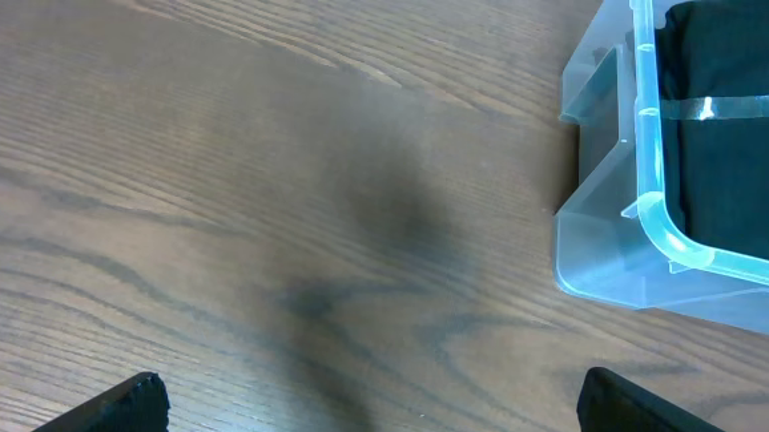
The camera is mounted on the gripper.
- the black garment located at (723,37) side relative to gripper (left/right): Right.
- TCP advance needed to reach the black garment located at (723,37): 0.207 metres.
